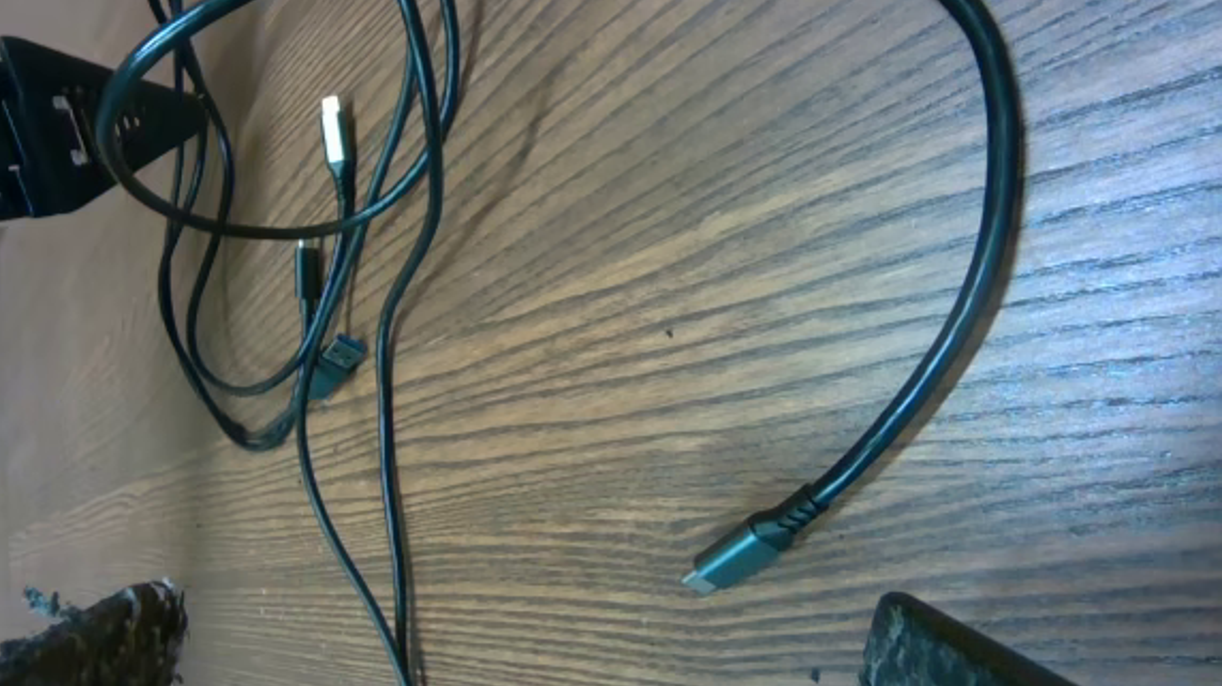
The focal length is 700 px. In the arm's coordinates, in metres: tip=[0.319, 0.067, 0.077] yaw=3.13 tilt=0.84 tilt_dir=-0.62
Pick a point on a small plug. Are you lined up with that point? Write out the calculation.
Small plug: pixel (748, 548)
Spot straight below the gripper: (787, 528)
Gap right in the picture ≈ -0.009 m
Gap up in the picture ≈ -0.006 m
Picture right, in the arm's axes = (cos(yaw), sin(yaw)) = (cos(3.13), sin(3.13)) = (-1.000, 0.012)
Picture up, in the arm's axes = (-sin(yaw), cos(yaw)) = (-0.012, -1.000)
Move = gap right × picture right + gap up × picture up = -0.009 × (-1.000, 0.012) + (-0.006) × (-0.012, -1.000) = (0.009, 0.006) m
Target = tip + move = (0.319, 0.067) + (0.009, 0.006) = (0.328, 0.073) m
Length of the move = √(0.009² + 0.006²) = 0.011 m
Lined up (within 0.02 m)? 0.011 < 0.02, so yes
